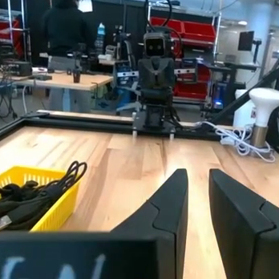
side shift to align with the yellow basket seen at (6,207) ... 207 millimeters left
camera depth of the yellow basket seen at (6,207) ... 298 millimeters
